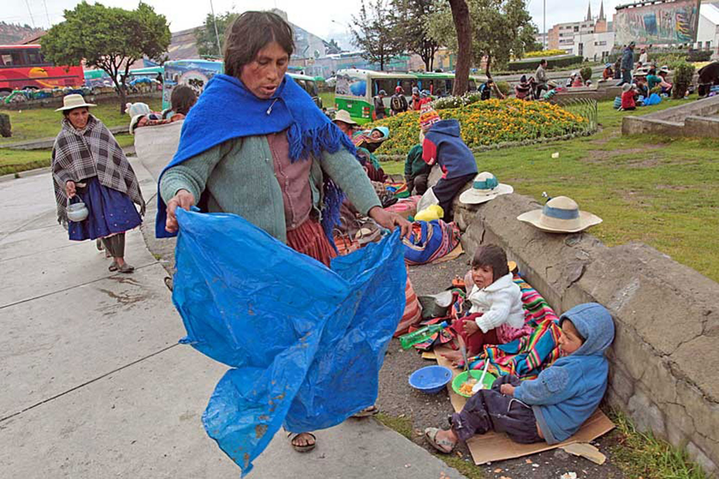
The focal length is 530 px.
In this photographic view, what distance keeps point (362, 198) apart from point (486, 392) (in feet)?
3.66

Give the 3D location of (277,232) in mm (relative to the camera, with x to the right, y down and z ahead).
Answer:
(-346, -28, 2221)

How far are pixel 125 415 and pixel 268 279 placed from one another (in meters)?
1.64

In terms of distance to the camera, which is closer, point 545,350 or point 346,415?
point 346,415

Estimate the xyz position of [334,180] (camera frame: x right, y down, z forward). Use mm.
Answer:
(-116, -270, 2420)

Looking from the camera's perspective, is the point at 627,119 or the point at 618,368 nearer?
the point at 618,368

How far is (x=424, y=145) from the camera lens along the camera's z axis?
593cm

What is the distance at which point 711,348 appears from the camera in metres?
2.00

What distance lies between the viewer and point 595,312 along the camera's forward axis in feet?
7.98

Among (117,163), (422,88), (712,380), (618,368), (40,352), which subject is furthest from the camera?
(422,88)

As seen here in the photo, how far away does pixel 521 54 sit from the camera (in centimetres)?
2650

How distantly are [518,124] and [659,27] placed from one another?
146ft

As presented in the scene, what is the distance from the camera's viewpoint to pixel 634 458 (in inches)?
87.9

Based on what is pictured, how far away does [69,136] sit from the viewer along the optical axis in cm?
487

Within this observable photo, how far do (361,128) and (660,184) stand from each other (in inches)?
265

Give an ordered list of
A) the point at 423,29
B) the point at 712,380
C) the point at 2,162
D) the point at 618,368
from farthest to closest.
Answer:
the point at 423,29 > the point at 2,162 > the point at 618,368 > the point at 712,380

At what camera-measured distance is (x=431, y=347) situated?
335 centimetres

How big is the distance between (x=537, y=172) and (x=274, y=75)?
581 centimetres

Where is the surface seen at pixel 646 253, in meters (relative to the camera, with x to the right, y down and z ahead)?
(1.49, 0.07, 2.73)

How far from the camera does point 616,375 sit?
2.45 metres

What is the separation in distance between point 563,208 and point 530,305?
65 centimetres

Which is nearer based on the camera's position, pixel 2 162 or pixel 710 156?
pixel 710 156

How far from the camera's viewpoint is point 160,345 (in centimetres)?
369
